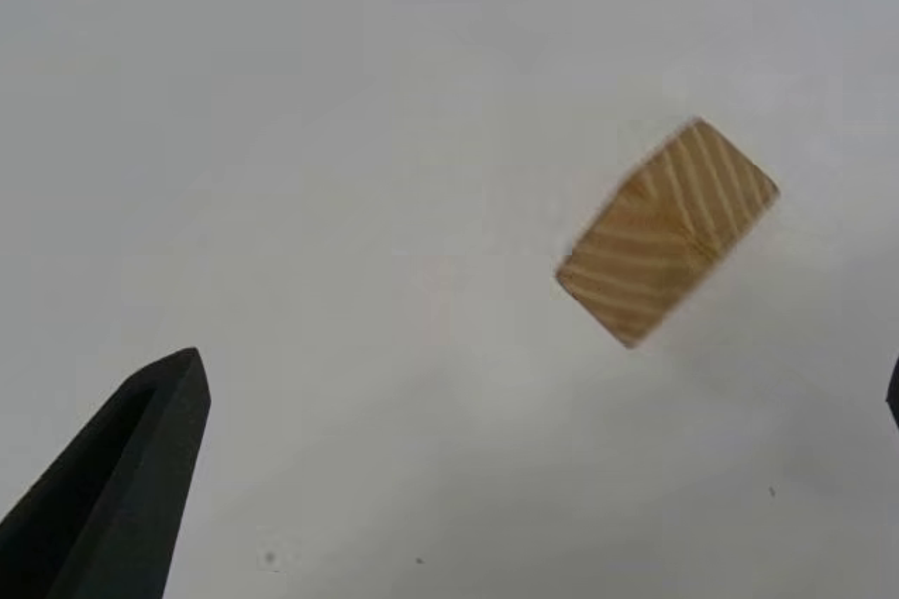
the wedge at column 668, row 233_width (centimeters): 2.6
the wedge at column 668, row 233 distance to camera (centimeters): 18.8
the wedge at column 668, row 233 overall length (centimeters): 4.9
